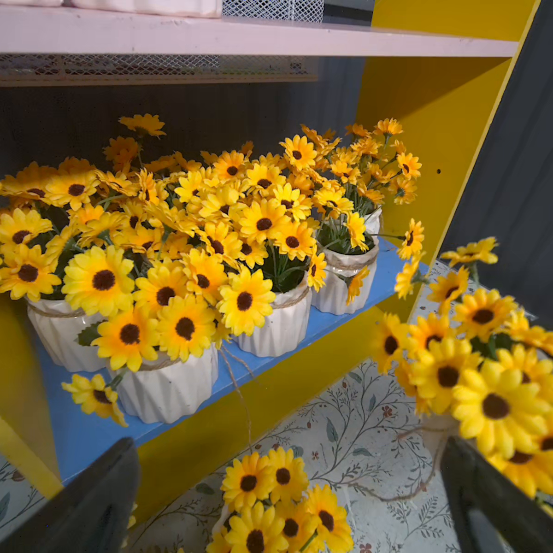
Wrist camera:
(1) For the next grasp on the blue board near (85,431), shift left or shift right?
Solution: Pretty sure it's left.
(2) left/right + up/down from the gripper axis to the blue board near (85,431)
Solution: Go 6.6 inches left and 5.3 inches down.
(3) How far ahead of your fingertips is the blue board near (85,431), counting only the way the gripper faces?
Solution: The blue board near (85,431) is 4.4 inches ahead.
